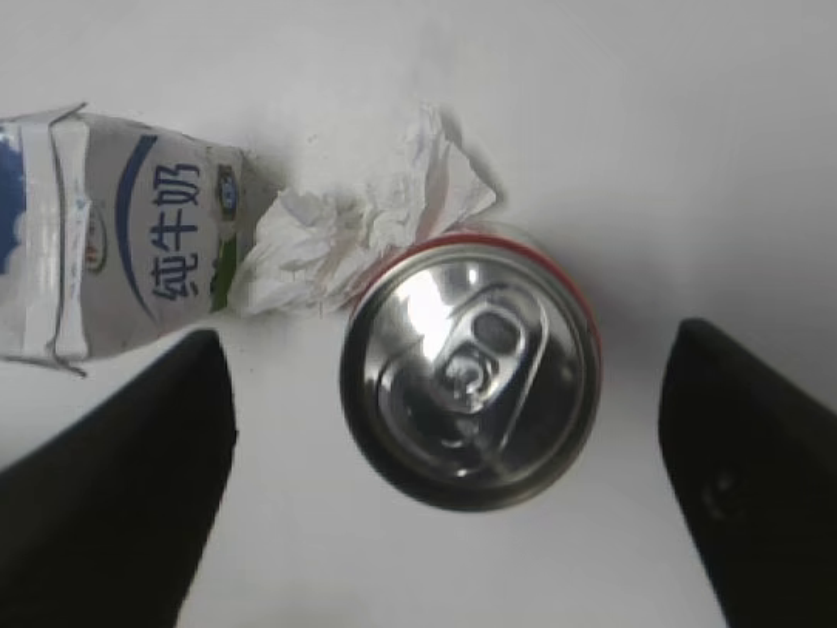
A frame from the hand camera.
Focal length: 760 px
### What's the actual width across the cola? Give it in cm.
5.4 cm

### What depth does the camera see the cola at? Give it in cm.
15.4 cm

